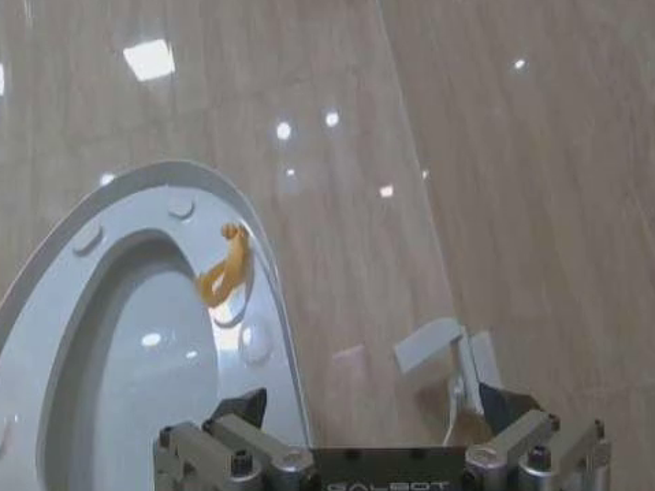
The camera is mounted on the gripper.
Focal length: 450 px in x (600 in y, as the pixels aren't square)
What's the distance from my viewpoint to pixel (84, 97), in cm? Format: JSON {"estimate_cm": 89.2}
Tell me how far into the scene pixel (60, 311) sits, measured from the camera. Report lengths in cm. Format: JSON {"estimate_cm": 61.7}
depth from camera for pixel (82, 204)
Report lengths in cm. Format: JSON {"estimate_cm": 69.8}
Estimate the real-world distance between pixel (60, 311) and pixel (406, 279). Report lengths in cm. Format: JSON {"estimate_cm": 51.8}
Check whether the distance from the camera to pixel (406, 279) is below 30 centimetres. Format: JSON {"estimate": false}
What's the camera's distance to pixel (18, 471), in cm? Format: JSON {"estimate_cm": 50.5}
